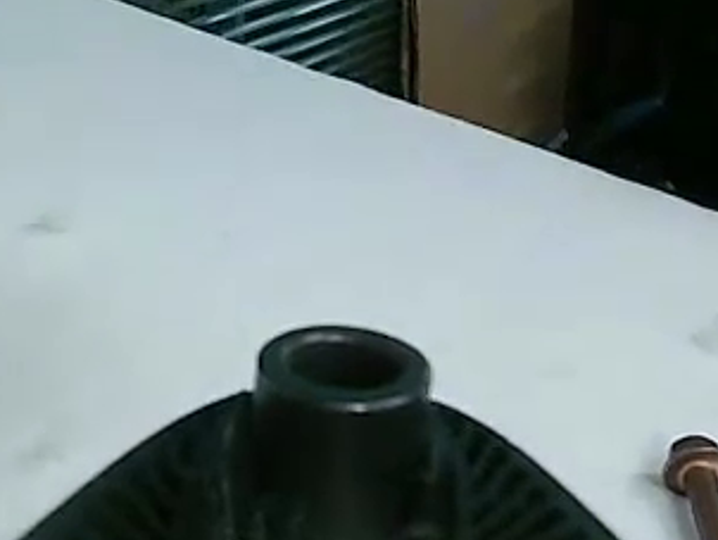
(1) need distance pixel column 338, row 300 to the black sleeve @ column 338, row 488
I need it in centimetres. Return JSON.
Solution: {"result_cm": 27}
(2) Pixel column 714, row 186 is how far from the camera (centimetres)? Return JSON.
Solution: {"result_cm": 55}
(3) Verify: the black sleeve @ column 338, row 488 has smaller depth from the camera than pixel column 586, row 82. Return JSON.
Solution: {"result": true}
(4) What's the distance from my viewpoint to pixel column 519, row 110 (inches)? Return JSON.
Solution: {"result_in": 62}
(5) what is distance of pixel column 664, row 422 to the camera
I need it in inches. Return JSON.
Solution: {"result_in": 13}
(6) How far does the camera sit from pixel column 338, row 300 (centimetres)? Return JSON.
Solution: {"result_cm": 39}
